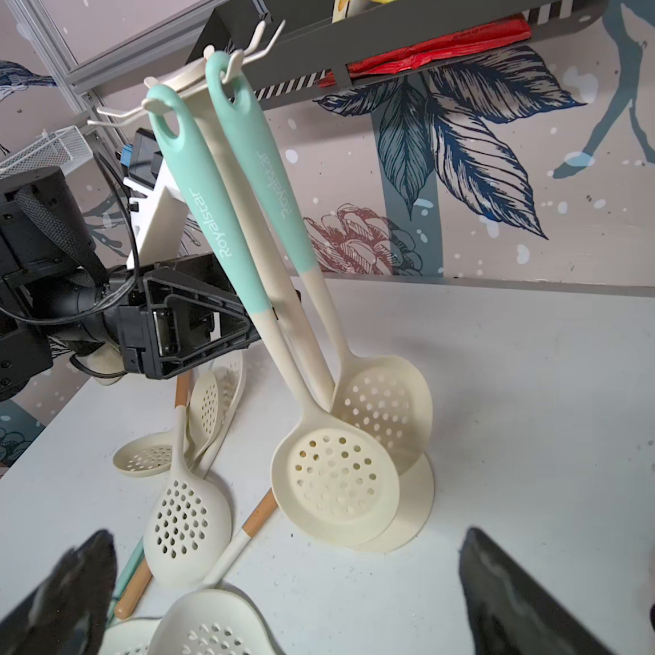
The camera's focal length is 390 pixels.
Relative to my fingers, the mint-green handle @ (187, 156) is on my left.
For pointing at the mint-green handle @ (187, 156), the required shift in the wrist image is up.
